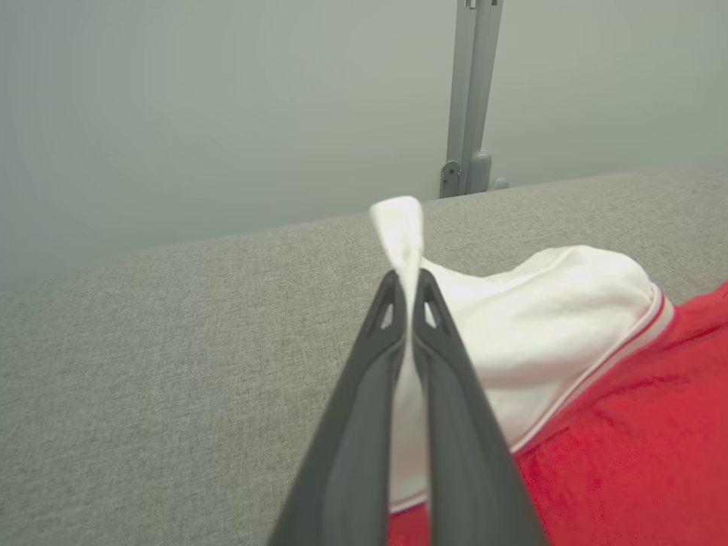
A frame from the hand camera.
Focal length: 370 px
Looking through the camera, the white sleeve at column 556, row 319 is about 118 mm away.
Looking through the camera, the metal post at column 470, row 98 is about 562 mm away.
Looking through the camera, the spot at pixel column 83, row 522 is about 153 mm away.
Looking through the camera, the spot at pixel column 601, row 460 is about 146 mm away.
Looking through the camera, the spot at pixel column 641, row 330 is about 127 mm away.
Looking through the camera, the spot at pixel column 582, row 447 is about 151 mm away.
